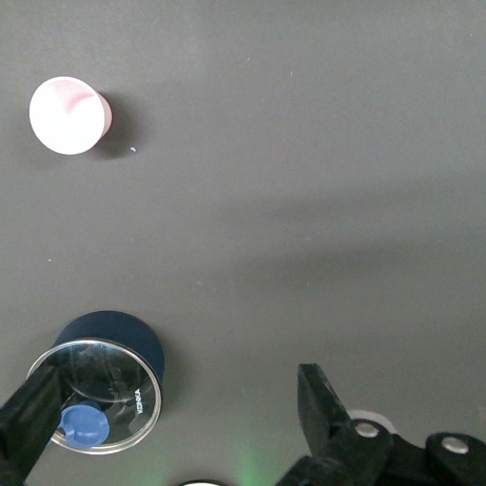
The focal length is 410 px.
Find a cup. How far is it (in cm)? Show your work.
Pixel: (70, 114)
Edge pixels: (39, 86), (95, 143)
Size in pixels = √((95 - 39)² + (143 - 86)²) = 80 px
Real size ≈ 7.7 cm
Distance = focal length × real size / size in pixels = 410 × 7.7 / 80 = 39.5 cm
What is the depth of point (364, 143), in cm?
49.8
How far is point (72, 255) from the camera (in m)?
0.539
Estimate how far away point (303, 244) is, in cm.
53.7
